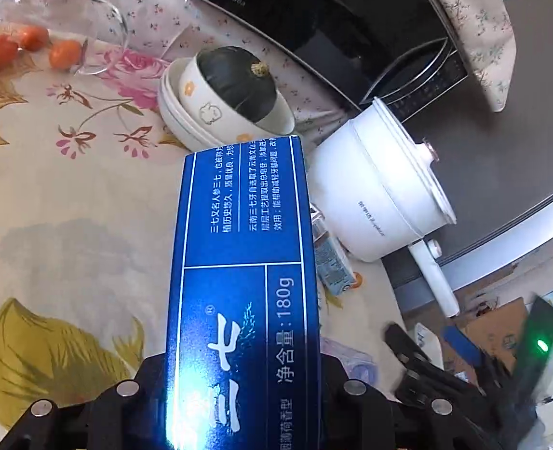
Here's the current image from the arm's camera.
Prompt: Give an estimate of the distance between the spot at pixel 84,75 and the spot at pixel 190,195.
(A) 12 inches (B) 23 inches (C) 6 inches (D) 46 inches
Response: (A) 12 inches

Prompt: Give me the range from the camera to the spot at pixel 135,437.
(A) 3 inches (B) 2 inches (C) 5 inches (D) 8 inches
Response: (B) 2 inches

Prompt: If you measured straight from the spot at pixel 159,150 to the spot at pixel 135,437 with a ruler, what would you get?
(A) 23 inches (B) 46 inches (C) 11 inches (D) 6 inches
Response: (C) 11 inches

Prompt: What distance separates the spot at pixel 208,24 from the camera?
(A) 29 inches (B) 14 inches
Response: (B) 14 inches

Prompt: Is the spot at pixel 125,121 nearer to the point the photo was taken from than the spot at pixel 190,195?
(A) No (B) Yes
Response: (A) No

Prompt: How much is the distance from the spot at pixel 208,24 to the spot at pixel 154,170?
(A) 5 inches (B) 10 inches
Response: (B) 10 inches

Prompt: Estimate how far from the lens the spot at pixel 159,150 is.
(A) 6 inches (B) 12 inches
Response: (B) 12 inches

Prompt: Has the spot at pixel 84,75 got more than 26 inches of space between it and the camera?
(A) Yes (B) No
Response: (B) No

